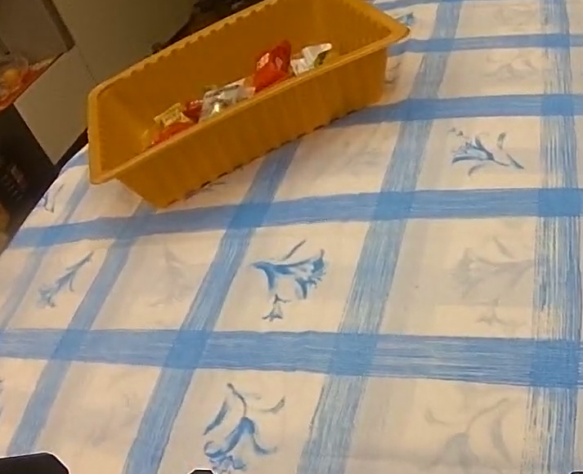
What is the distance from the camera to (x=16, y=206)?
232.2 cm

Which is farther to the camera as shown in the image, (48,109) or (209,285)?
(48,109)

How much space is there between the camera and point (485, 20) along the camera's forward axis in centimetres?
57.6

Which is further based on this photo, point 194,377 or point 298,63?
point 298,63

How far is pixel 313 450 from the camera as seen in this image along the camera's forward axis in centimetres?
30.0

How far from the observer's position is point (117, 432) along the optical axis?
35.8 cm

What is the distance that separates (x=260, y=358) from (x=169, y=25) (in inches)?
109.29

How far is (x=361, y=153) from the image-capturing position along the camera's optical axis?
1.545ft

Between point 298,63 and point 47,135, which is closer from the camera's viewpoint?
point 298,63

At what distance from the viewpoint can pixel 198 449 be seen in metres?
0.327

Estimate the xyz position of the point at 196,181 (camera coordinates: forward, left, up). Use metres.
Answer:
(0.507, 0.080, 0.047)

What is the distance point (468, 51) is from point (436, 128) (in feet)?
0.423

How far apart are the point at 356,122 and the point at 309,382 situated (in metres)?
0.251

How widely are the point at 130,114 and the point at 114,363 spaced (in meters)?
0.313

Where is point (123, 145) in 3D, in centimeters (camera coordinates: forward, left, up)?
(56.9, 16.2, 9.1)

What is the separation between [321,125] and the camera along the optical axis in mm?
515

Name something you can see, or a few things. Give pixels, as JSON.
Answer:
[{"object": "snacks", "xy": [238, 86]}]

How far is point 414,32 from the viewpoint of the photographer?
597 millimetres
